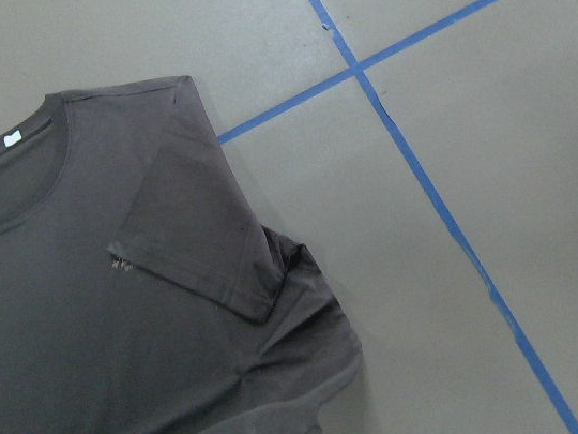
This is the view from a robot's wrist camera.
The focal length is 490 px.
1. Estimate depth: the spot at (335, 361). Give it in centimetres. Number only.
43.4
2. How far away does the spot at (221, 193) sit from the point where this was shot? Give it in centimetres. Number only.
48.2
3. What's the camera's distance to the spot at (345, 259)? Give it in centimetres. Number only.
46.1
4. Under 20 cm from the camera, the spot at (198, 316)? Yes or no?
No
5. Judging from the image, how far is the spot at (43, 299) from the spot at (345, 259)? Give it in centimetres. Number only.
29.3
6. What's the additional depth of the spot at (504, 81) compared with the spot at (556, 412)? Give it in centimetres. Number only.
7.6
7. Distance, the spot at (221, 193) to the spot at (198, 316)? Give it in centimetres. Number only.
11.9
